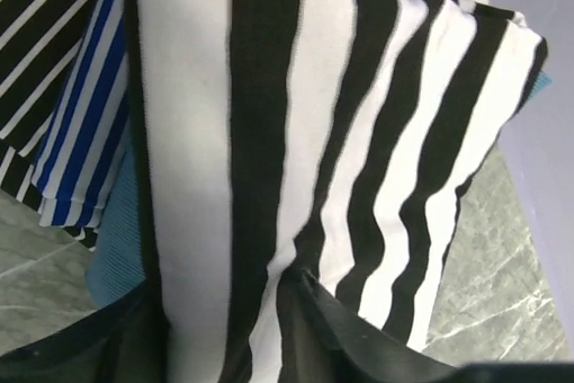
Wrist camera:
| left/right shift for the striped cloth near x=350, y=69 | Right 3.4 cm. |
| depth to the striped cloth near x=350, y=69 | 12.8 cm. |
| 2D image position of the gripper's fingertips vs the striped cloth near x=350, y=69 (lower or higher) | Lower. |
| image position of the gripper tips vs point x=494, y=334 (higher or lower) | Higher. |
